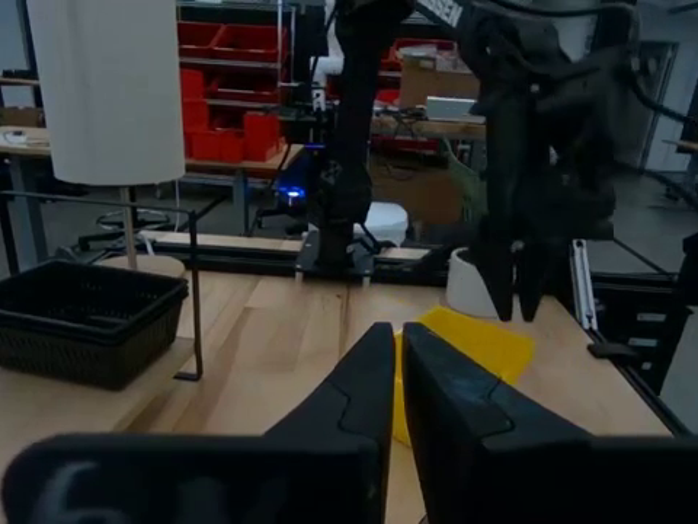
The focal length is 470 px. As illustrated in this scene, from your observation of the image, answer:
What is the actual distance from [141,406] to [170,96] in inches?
15.37

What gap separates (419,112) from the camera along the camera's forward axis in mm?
2343

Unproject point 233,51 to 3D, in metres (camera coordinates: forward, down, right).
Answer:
(3.437, -1.523, -0.836)

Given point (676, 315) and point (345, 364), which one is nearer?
point (345, 364)

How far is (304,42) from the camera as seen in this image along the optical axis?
3.49 meters

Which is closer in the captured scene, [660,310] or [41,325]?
[41,325]

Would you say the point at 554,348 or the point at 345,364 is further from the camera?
the point at 554,348

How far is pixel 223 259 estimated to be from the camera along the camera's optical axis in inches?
31.07

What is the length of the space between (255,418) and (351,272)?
1.148 ft

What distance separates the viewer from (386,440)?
0.06 m

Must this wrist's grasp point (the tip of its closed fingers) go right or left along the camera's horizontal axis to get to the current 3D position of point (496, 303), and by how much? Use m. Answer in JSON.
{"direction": "right", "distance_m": 0.128}

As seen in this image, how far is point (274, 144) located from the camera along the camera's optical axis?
231.4 cm

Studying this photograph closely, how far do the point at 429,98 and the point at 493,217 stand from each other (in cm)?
203.7

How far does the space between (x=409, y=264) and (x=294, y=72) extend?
310.7 centimetres

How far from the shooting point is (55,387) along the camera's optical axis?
1.311ft

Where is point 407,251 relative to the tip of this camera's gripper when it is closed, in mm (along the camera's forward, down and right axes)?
(770, -40, 97)

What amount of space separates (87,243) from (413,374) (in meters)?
3.32

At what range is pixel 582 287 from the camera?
0.70 meters

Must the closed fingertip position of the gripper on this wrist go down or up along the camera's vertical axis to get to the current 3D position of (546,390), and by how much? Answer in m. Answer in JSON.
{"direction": "down", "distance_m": 0.122}

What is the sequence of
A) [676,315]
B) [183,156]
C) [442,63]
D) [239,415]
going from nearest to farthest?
[239,415]
[183,156]
[676,315]
[442,63]

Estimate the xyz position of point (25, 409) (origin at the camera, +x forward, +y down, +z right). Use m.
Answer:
(0.374, 0.117, -0.256)

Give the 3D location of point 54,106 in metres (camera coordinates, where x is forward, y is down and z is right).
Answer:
(0.545, -0.177, -0.337)

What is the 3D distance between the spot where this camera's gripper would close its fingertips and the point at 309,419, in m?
0.05

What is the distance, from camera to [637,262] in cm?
311.4

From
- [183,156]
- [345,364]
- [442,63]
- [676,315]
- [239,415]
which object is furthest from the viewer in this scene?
[442,63]

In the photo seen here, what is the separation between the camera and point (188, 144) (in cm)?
209.7

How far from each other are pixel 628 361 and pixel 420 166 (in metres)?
1.98
